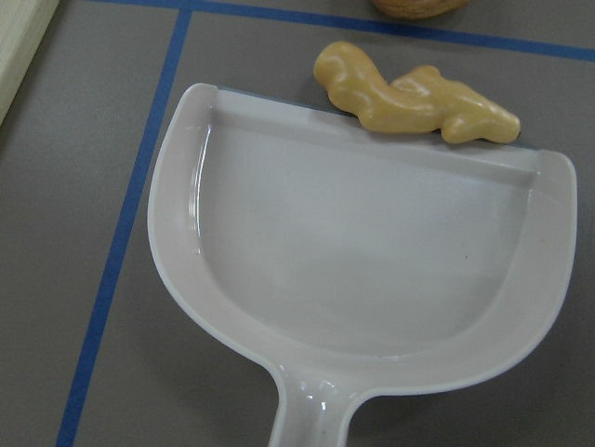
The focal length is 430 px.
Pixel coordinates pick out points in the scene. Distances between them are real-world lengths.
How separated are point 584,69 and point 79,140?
0.34m

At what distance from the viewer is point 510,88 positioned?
29.1 centimetres

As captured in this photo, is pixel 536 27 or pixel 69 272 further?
pixel 536 27

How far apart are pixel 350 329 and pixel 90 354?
15.3 centimetres

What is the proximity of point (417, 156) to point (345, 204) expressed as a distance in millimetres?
57

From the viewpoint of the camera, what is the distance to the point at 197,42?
30.8 cm

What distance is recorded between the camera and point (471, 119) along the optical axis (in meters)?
0.27

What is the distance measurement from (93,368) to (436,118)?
25.4 centimetres

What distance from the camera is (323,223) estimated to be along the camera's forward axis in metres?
0.27

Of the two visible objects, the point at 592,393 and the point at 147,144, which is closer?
the point at 592,393

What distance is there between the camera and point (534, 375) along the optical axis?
9.56 inches

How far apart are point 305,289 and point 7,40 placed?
0.27 metres

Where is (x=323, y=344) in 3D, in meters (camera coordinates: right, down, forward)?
(0.014, 0.068, 0.248)

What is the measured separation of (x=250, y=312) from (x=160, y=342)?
0.182 feet

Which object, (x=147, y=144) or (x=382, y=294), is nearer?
(x=382, y=294)

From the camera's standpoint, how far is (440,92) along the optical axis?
266 mm

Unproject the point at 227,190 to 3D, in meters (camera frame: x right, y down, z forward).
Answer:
(-0.045, -0.023, 0.276)

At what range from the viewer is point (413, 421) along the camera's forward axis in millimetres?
239

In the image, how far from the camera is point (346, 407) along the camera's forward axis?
194 mm

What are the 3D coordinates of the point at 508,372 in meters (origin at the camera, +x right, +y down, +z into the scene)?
(0.119, 0.082, 0.244)

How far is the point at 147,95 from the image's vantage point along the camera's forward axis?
29.8cm
